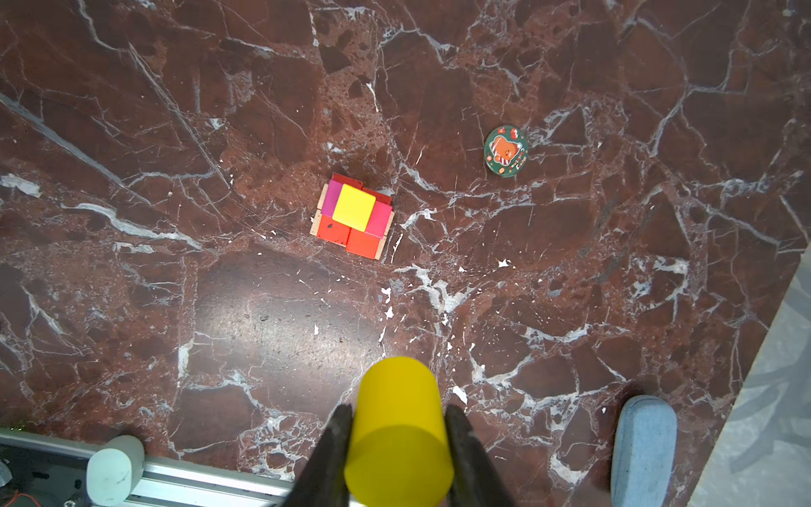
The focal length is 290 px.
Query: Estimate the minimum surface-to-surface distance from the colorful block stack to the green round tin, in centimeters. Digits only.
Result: 11.2
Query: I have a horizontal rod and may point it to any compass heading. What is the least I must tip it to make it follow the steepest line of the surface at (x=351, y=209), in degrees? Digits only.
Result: 1
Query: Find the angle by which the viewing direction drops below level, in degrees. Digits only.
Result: 78
